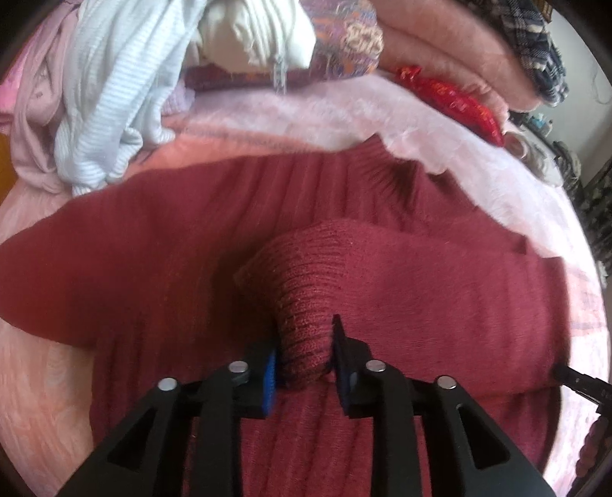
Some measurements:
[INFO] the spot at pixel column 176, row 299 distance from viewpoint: 136 mm.
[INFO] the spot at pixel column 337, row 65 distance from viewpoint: 244 mm.
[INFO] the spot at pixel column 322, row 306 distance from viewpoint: 107 mm.
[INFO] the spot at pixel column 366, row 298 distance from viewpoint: 144 mm.
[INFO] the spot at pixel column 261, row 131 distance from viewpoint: 246 mm.
